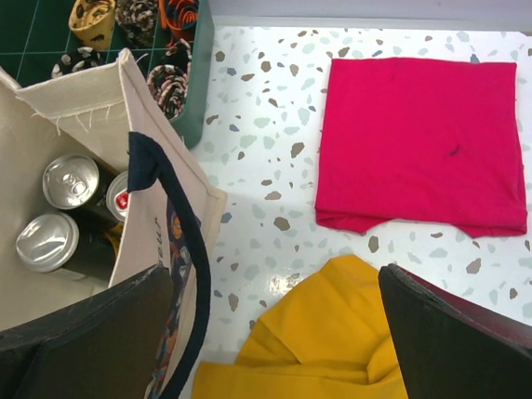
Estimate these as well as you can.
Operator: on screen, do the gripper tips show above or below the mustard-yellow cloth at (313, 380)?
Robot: Above.
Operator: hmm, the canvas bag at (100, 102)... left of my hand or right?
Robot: left
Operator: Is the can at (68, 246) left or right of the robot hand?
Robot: left
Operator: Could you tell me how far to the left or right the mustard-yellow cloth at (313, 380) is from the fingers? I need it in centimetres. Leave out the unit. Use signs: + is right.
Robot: +4
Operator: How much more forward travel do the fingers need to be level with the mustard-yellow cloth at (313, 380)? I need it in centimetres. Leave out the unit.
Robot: 3
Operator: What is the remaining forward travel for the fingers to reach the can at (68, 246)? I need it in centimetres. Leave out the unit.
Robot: 11
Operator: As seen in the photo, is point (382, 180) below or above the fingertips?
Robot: Above.
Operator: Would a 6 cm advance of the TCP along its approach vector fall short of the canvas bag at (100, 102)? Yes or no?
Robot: Yes.
